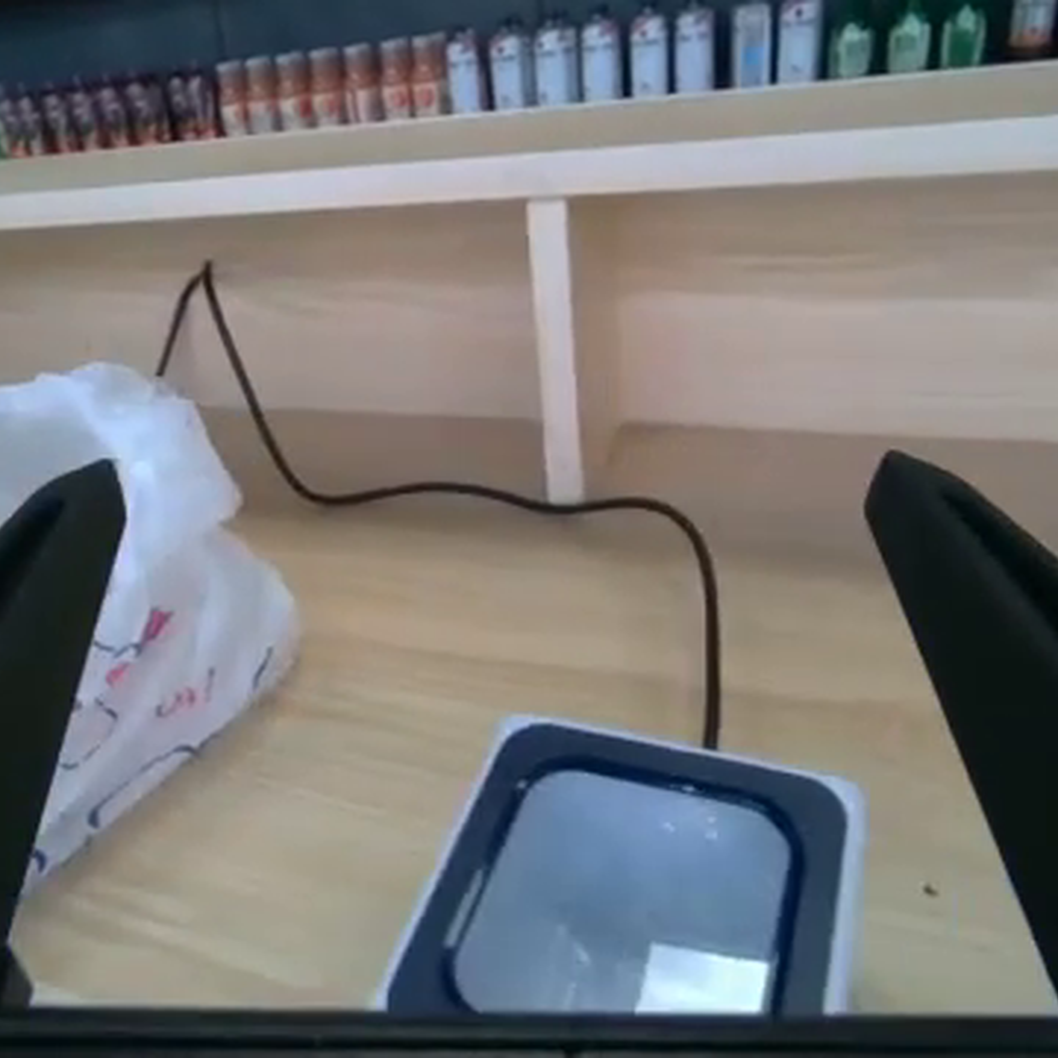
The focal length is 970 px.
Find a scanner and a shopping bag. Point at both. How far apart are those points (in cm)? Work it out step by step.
Scanner: at (627, 900), depth ≈ 21.4 cm
Shopping bag: at (183, 601), depth ≈ 34.8 cm
Difference in the image plane ≈ 14.5 cm
Depth difference = 34.8 − 21.4 = 13.4 cm
Distance = √(difference in the image plane² + depth difference²) = √(14.5² + 13.4²) = 19.7 cm
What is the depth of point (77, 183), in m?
0.534
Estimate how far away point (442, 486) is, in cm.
52.2
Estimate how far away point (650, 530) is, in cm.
46.3
